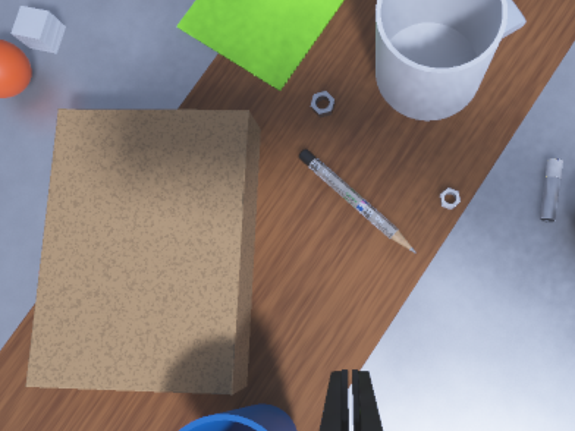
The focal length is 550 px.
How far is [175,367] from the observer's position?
13.99 inches

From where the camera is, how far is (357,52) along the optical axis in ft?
1.374

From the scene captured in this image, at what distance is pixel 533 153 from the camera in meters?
0.385

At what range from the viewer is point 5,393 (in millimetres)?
414

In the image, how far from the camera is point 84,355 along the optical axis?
36.6 cm

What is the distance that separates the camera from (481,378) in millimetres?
364

